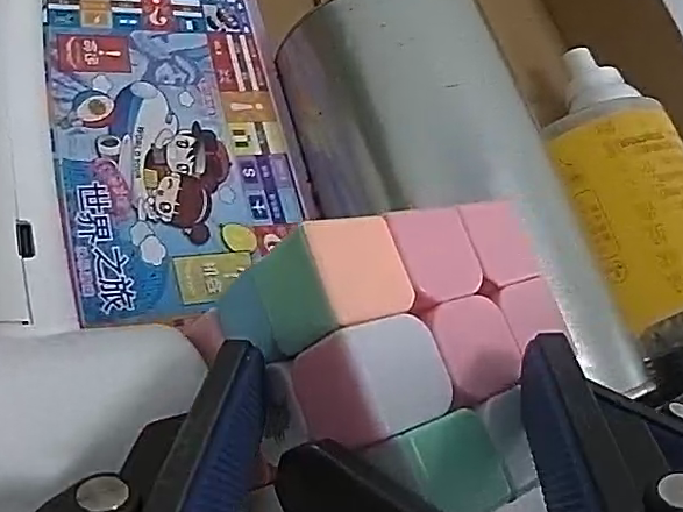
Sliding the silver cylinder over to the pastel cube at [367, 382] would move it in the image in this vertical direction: down.
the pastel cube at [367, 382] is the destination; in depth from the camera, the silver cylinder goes closer
